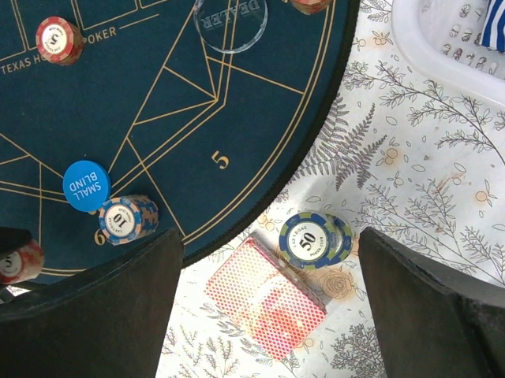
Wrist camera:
| depth reading for the blue disc at (85, 176) | 33 centimeters |
| width (the red-edged chip at (55, 33)) | 4 centimeters |
